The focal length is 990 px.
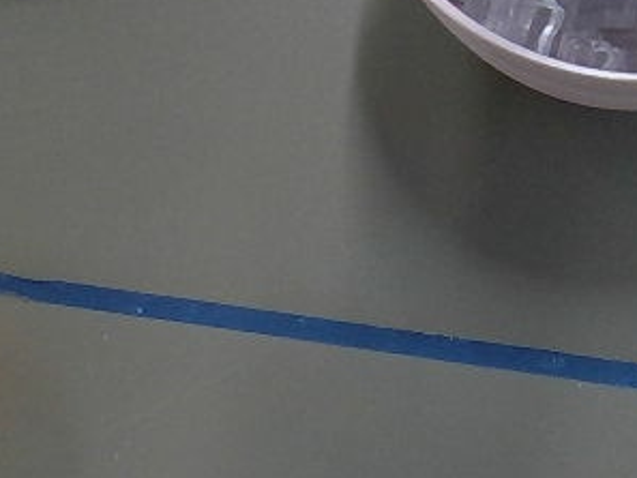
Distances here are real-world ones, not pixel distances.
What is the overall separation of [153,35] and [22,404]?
16.4 cm

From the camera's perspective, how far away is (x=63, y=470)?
1.339ft

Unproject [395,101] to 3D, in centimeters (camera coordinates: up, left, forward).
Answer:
(5.6, -3.2, 41.7)

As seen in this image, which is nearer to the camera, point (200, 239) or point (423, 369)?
point (423, 369)

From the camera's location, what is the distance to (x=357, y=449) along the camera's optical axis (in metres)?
0.385

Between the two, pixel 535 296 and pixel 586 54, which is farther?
pixel 535 296

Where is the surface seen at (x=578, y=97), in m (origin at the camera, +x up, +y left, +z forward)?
(0.049, -0.088, 0.336)

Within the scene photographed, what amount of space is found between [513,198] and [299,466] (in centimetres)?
13.7

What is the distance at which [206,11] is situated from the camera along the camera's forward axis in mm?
445

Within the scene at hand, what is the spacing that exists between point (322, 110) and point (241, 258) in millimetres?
70

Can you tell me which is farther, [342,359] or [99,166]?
[99,166]

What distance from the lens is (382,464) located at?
1.251 feet

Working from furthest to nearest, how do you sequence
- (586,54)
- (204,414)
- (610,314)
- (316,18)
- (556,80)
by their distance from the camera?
(316,18) → (204,414) → (610,314) → (586,54) → (556,80)

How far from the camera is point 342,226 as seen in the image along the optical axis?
0.409 metres

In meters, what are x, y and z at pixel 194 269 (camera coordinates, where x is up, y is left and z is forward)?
(-0.013, 0.050, 0.418)

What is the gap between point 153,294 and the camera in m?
0.419

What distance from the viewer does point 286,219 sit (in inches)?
16.31

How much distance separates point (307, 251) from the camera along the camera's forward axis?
0.409 meters

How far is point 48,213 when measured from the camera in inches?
17.21

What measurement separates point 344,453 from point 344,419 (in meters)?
0.013

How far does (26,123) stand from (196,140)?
74mm

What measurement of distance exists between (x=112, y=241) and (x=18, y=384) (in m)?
0.070

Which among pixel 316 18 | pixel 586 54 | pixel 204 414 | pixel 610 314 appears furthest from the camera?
pixel 316 18
